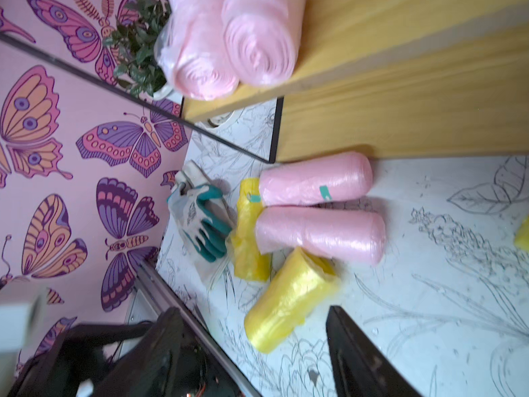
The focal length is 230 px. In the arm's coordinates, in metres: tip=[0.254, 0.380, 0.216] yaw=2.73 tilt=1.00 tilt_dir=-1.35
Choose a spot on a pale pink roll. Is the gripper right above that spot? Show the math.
Pale pink roll: at (336, 233)
Where the gripper would land: (386, 287)
Error right in the picture ≈ -0.029 m
Error up in the picture ≈ 0.051 m
Picture right, in the arm's axes = (cos(yaw), sin(yaw)) = (cos(2.73), sin(2.73)) = (-0.916, 0.400)
Picture up, in the arm's axes = (-sin(yaw), cos(yaw)) = (-0.400, -0.916)
Move = error right * picture right + error up * picture up = -0.029 * (-0.916, 0.400) + 0.051 * (-0.400, -0.916) = (0.006, -0.058) m
Target = tip + move = (0.254, 0.380) + (0.006, -0.058) = (0.260, 0.322) m
Length of the move = sqrt(0.006^2 + (-0.058)^2) = 0.058 m
Lined up (within 0.02 m)? 0.058 >= 0.02, so no
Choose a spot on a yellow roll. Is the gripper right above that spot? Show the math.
Yellow roll: at (306, 280)
Where the gripper would land: (386, 287)
Error right in the picture ≈ -0.066 m
Error up in the picture ≈ 0.005 m
Picture right, in the arm's axes = (cos(yaw), sin(yaw)) = (cos(2.73), sin(2.73)) = (-0.916, 0.400)
Picture up, in the arm's axes = (-sin(yaw), cos(yaw)) = (-0.400, -0.916)
Move = error right * picture right + error up * picture up = -0.066 * (-0.916, 0.400) + 0.005 * (-0.400, -0.916) = (0.058, -0.031) m
Target = tip + move = (0.254, 0.380) + (0.058, -0.031) = (0.312, 0.349) m
Length of the move = sqrt(0.058^2 + (-0.031)^2) = 0.066 m
Lined up (within 0.02 m)? 0.066 >= 0.02, so no
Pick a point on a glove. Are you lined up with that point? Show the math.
Glove: at (206, 231)
Where the gripper would land: (386, 287)
Error right in the picture ≈ -0.264 m
Error up in the picture ≈ 0.072 m
Picture right, in the arm's axes = (cos(yaw), sin(yaw)) = (cos(2.73), sin(2.73)) = (-0.916, 0.400)
Picture up, in the arm's axes = (-sin(yaw), cos(yaw)) = (-0.400, -0.916)
Move = error right * picture right + error up * picture up = -0.264 * (-0.916, 0.400) + 0.072 * (-0.400, -0.916) = (0.213, -0.172) m
Target = tip + move = (0.254, 0.380) + (0.213, -0.172) = (0.467, 0.208) m
Length of the move = sqrt(0.213^2 + (-0.172)^2) = 0.274 m
Lined up (within 0.02 m)? 0.274 >= 0.02, so no
